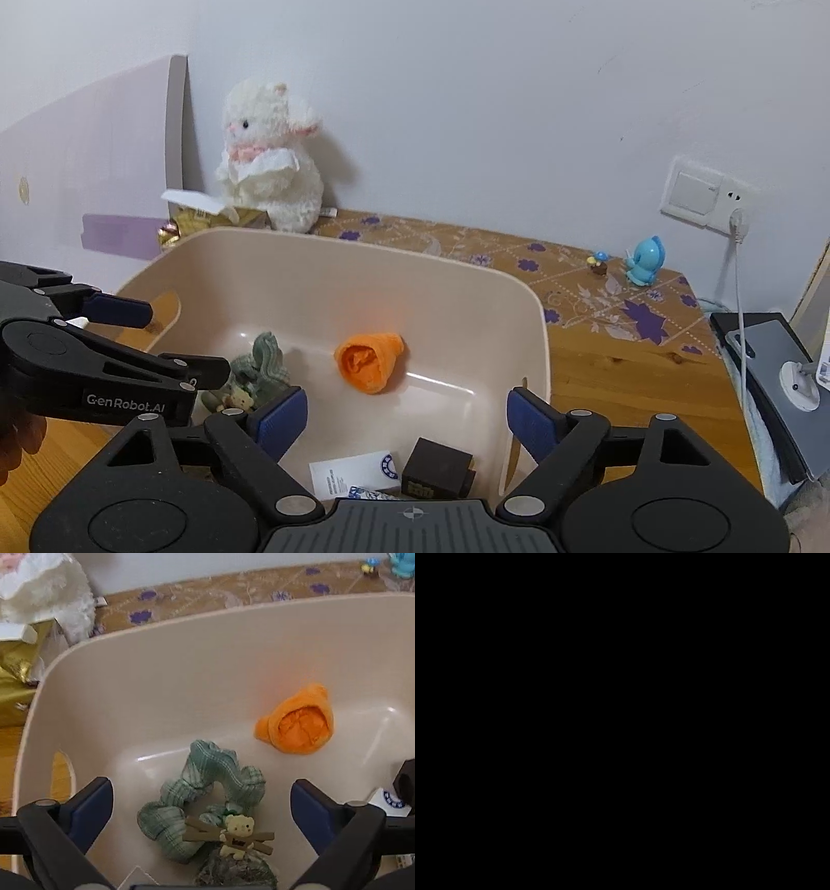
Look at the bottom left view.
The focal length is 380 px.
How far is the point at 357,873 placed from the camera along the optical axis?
70 millimetres

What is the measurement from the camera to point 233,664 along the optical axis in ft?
0.86

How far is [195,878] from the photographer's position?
224 millimetres

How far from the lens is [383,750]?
0.29m

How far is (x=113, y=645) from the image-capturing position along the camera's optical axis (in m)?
0.23

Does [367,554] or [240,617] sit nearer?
[240,617]

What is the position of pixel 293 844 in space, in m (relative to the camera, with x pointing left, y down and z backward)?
(-0.059, 0.086, -0.246)

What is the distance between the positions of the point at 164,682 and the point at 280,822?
129 mm

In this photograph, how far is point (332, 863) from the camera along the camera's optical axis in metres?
0.07

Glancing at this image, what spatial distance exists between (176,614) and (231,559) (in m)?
0.14

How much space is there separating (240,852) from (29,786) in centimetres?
12.3

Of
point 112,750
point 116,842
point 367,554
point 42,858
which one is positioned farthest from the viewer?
point 367,554

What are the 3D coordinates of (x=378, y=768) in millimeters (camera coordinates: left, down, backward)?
(-137, 39, -279)

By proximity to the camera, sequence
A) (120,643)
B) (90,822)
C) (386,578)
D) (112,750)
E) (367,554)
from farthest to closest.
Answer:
(367,554), (386,578), (112,750), (120,643), (90,822)

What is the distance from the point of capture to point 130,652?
0.23 meters

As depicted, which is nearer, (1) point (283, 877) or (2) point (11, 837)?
(2) point (11, 837)

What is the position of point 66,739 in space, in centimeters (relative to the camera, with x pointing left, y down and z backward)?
(8.9, 1.2, -22.5)

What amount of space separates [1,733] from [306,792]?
319 millimetres

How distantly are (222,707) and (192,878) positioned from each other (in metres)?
0.13

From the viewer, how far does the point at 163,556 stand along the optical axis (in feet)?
1.58

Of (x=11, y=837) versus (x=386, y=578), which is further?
(x=386, y=578)

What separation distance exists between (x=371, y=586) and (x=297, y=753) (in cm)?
32.9

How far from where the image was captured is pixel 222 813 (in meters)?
0.23
